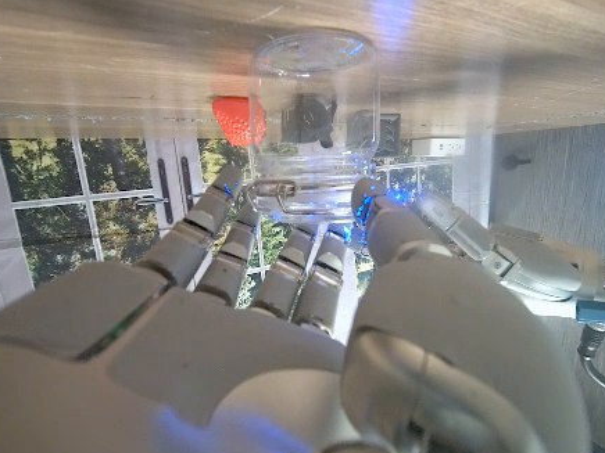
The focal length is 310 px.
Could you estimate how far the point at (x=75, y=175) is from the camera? 0.575 m
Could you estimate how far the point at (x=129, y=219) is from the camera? 0.617 m
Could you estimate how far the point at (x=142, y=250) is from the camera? 0.632 m
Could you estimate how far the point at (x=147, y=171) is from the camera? 0.623 m
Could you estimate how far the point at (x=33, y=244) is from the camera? 0.558 m
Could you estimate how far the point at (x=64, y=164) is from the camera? 0.567 m
